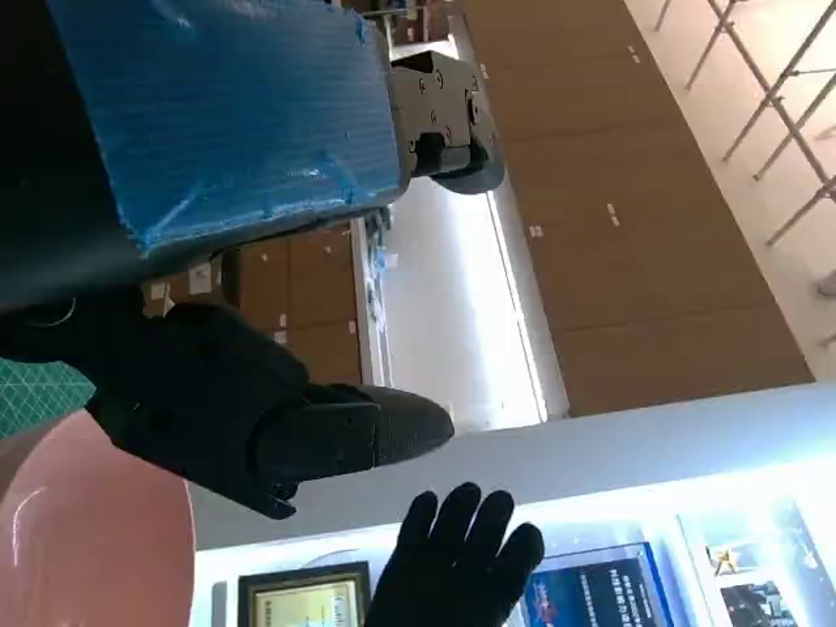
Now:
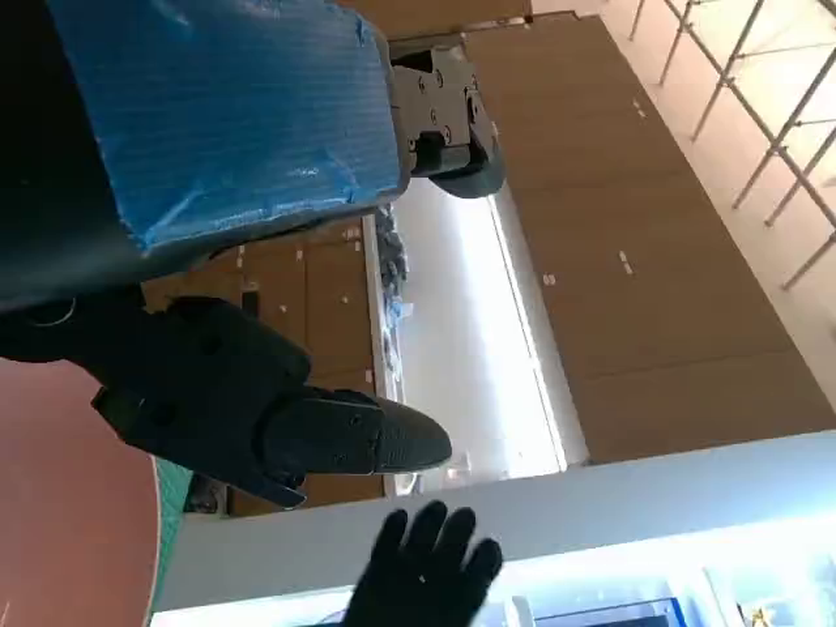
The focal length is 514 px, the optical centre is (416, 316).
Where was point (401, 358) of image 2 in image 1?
[385, 309]
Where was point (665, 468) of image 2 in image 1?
[647, 420]
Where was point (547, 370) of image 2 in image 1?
[532, 322]
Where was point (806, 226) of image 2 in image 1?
[794, 181]
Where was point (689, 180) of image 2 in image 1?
[681, 131]
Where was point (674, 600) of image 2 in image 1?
[647, 544]
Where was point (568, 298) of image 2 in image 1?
[555, 250]
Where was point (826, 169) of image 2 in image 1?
[821, 120]
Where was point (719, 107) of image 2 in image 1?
[715, 54]
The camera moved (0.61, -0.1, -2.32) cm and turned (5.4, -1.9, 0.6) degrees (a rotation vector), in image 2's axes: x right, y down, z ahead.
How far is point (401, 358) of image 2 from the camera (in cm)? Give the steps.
In image 1: (385, 309)
Lens distortion: small
With the camera's turn undone = (385, 309) rotated by (-5.4, 1.9, -0.6) degrees = (402, 358)
Disparity in x = 402 - 401 = 1 px, too small to triangulate
Estimated depth: about 218.3 cm
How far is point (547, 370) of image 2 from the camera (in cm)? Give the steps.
In image 1: (532, 322)
Lens distortion: small
With the camera's turn undone = (532, 322) rotated by (-5.4, 1.9, -0.6) degrees = (551, 370)
Disparity in x = 551 - 547 = 4 px, too small to triangulate
Estimated depth: about 189.9 cm
